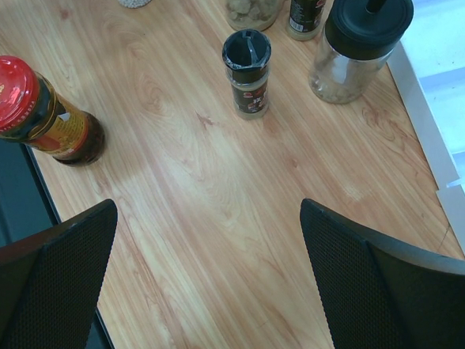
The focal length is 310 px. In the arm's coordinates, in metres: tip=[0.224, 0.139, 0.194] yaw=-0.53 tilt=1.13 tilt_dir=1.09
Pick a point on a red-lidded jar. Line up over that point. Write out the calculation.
Red-lidded jar: at (9, 102)
Where the gripper would land: (229, 233)
Error right in the image ≈ -0.164 m
Error up in the image ≈ 0.093 m
Image right, in the arm's axes = (cos(yaw), sin(yaw)) = (cos(-0.53), sin(-0.53)) = (0.863, -0.506)
Image up, in the arm's axes = (-sin(yaw), cos(yaw)) = (0.506, 0.863)
Move = error right × image right + error up × image up = -0.164 × (0.863, -0.506) + 0.093 × (0.506, 0.863) = (-0.094, 0.163) m
Goal = tip + move = (0.224, 0.139) + (-0.094, 0.163) = (0.130, 0.302) m
Distance to move = √((-0.094)² + 0.163²) = 0.188 m
Lined up to begin with (within 0.02 m)? 0.188 ≥ 0.02, so no
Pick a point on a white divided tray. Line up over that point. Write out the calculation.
White divided tray: at (428, 62)
Where the gripper would land: (229, 233)
Error right in the image ≈ 0.221 m
Error up in the image ≈ 0.178 m
Image right, in the arm's axes = (cos(yaw), sin(yaw)) = (cos(-0.53), sin(-0.53)) = (0.863, -0.506)
Image up, in the arm's axes = (-sin(yaw), cos(yaw)) = (0.506, 0.863)
Move = error right × image right + error up × image up = 0.221 × (0.863, -0.506) + 0.178 × (0.506, 0.863) = (0.281, 0.042) m
Goal = tip + move = (0.224, 0.139) + (0.281, 0.042) = (0.505, 0.181) m
Distance to move = √(0.281² + 0.042²) = 0.284 m
Lined up to begin with (within 0.02 m)? 0.284 ≥ 0.02, so no
